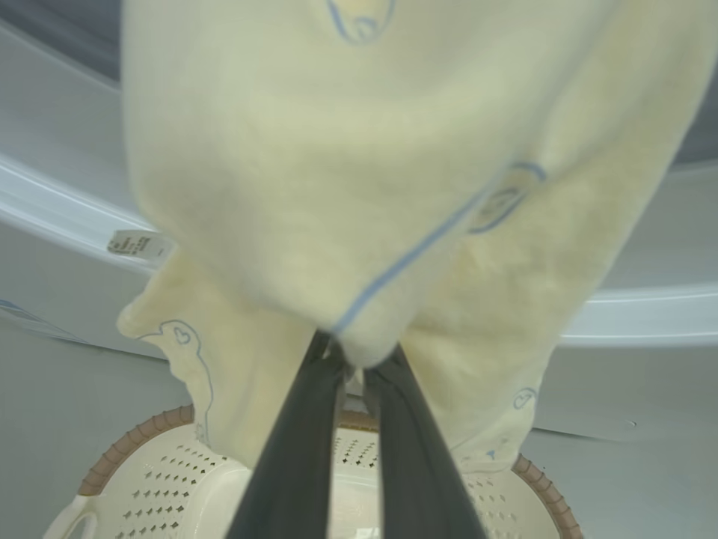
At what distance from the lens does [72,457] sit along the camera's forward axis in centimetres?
31.6

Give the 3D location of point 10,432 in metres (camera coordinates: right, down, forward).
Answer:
(-0.316, 0.148, 0.317)

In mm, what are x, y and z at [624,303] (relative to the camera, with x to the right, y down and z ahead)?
(100, 13, 137)

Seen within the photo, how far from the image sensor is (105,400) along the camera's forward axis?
1.122 ft

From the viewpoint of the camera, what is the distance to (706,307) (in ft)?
0.411

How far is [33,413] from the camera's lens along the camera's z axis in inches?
12.85

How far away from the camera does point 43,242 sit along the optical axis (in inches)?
5.80

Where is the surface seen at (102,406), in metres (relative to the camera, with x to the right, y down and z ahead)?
(-0.241, 0.130, 0.339)

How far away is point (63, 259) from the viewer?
0.162 metres

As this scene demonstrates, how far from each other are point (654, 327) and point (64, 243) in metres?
0.236

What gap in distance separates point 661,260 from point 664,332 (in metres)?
0.034

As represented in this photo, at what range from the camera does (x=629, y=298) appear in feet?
0.445

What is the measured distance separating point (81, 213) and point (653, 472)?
54.2cm

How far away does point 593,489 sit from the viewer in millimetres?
366

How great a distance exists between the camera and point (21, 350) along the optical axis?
34.8cm
